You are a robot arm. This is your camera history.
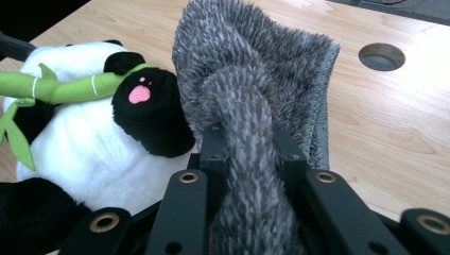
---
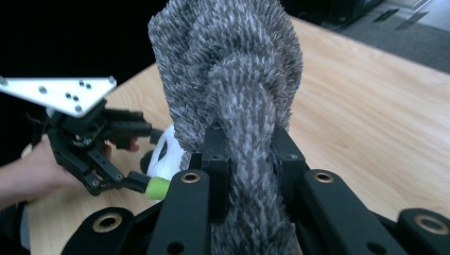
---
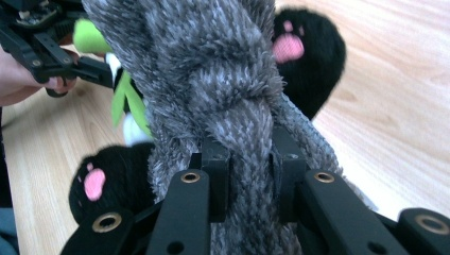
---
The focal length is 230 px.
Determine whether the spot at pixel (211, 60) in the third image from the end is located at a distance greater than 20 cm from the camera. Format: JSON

{"value": false}

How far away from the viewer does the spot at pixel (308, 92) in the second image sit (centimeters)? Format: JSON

{"value_cm": 36.3}

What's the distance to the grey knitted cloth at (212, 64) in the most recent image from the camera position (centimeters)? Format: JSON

{"value_cm": 8.1}

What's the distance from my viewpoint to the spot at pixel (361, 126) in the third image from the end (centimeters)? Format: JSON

{"value_cm": 23.8}

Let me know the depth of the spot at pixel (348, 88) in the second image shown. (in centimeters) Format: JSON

{"value_cm": 34.8}

